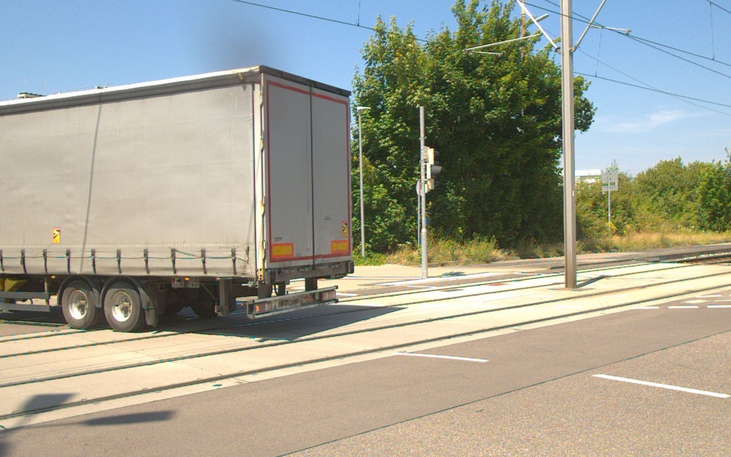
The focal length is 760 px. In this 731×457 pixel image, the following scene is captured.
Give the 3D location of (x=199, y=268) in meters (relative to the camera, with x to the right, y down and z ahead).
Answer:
(-2.44, 0.56, 11.20)

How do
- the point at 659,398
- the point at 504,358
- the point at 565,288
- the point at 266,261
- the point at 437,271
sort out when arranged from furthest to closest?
the point at 437,271, the point at 565,288, the point at 266,261, the point at 504,358, the point at 659,398

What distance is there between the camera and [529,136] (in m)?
32.3

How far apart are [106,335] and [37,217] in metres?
2.61

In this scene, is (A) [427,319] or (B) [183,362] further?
(A) [427,319]

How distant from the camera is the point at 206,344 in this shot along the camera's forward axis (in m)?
10.8

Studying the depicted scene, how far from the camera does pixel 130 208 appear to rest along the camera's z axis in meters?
11.8

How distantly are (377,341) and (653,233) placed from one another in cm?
3244

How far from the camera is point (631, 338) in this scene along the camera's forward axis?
32.7 ft

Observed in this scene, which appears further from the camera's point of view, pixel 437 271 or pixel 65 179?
pixel 437 271

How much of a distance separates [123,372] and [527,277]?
1345cm

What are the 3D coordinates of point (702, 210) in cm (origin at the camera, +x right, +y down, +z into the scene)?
(2176, -108, 4830)

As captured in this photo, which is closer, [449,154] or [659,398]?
[659,398]

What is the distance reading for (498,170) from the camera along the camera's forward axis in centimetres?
3170

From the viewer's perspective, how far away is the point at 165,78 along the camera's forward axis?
11.5 metres

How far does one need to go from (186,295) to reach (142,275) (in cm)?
86

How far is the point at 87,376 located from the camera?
8733 millimetres

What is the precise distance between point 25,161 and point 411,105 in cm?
1676

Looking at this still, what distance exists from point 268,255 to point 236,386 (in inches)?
115

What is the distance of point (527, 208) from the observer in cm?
3388

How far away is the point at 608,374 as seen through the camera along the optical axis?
7.67m

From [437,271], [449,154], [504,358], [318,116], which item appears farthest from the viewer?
[449,154]

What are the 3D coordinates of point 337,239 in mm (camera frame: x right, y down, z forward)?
(-427, 170, 11713)
